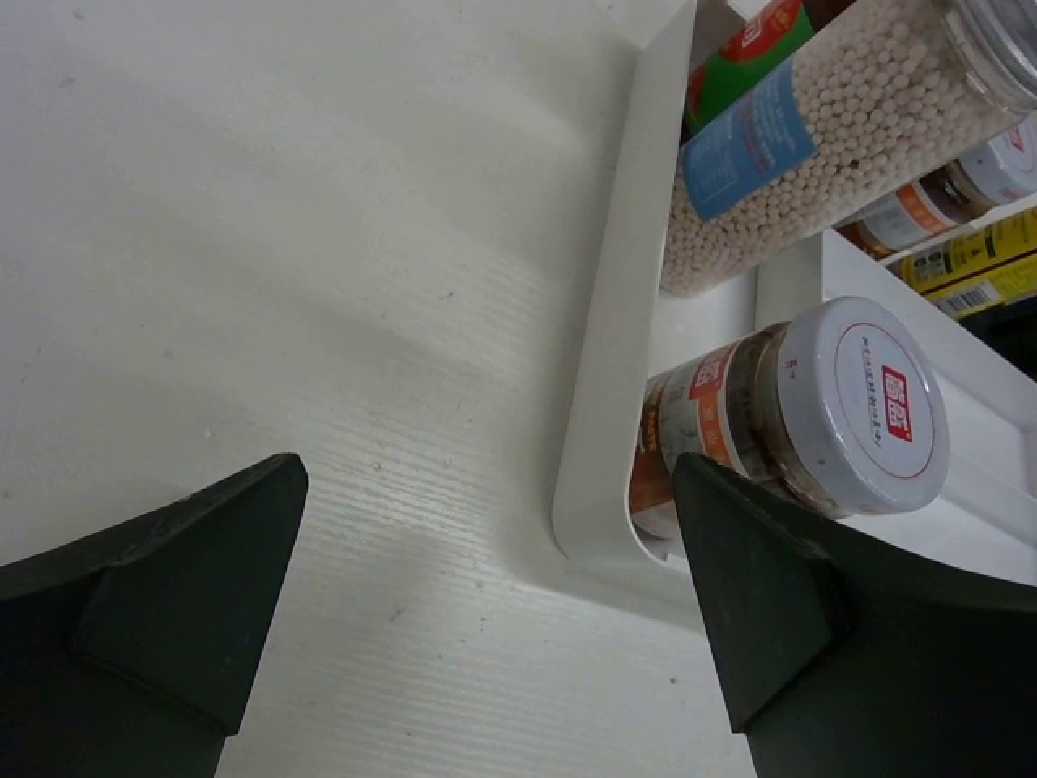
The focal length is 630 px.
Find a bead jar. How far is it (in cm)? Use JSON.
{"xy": [901, 85], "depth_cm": 17.8}
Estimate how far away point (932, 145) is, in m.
0.188
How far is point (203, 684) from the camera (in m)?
0.103
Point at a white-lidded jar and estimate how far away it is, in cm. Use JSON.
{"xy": [819, 406], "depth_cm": 16.0}
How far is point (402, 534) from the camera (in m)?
0.196
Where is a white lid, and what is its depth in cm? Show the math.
Location: (859, 393)
Opposite edges: (827, 303), (897, 511)
Size in the image = sqrt((897 - 827)^2 + (511 - 303)^2) = 219 px
Actual size: about 5.8 cm
Depth = focal length * actual size / size in the image = 630 * 5.8 / 219 = 16.7 cm
